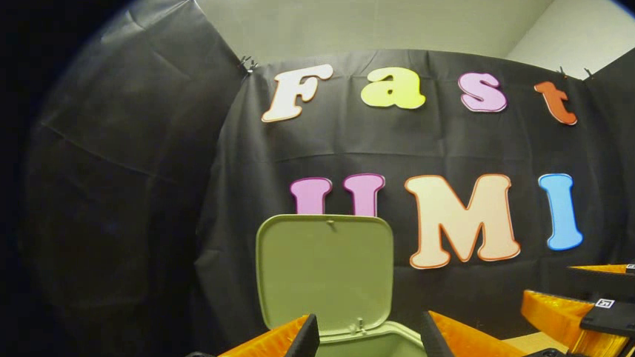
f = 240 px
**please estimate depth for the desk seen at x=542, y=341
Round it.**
0.29 metres

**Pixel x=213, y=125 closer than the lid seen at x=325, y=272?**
no

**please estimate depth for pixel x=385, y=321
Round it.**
0.30 metres

